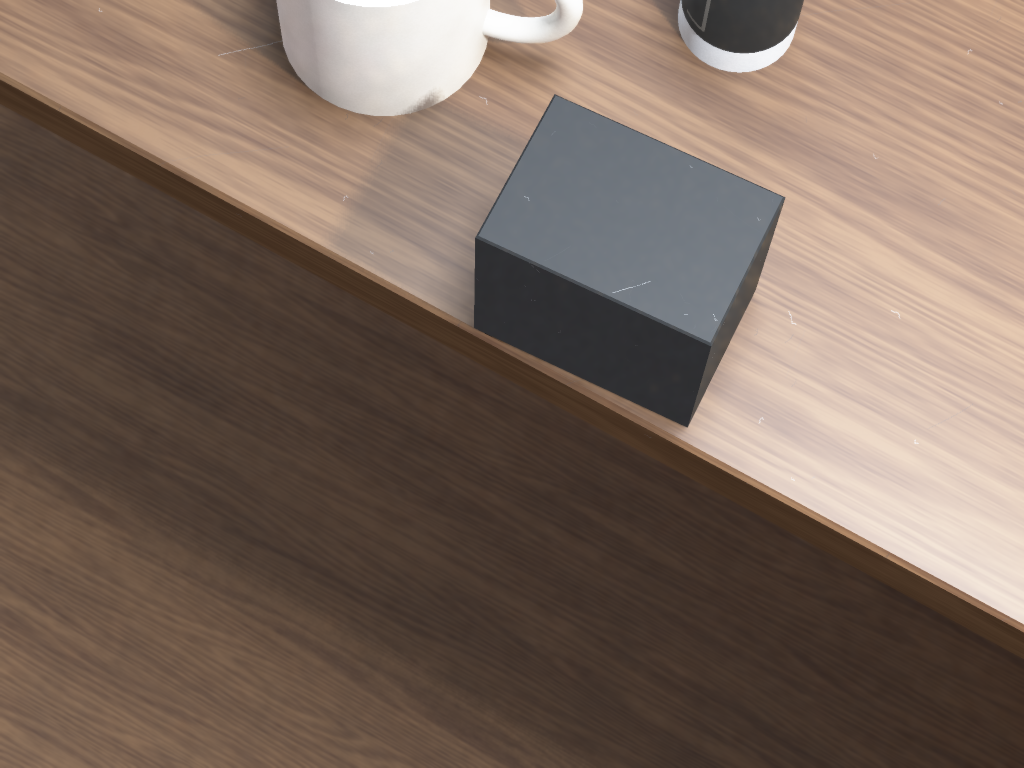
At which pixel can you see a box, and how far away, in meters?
[621, 259], 0.725 meters

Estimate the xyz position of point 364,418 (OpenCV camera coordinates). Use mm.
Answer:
(-105, 24, 1529)

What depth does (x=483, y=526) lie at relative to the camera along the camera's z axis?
1.503m

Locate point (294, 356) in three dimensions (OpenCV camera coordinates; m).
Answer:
(-0.156, -0.020, 1.545)

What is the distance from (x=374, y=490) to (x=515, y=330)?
0.737 m

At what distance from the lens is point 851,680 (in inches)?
57.85

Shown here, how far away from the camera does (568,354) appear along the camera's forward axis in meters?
0.782

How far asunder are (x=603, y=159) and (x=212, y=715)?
0.808 metres

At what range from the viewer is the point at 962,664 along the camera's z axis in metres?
1.475

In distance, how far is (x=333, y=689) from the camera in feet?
4.788

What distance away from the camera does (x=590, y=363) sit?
78.0 centimetres

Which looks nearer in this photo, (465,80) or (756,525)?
(465,80)

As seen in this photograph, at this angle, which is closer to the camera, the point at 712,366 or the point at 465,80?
the point at 712,366

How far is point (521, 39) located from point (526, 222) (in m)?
0.121

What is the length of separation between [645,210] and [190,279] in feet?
2.881

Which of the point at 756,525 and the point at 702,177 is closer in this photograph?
the point at 702,177

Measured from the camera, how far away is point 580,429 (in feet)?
5.018

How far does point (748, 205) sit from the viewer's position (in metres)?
0.733
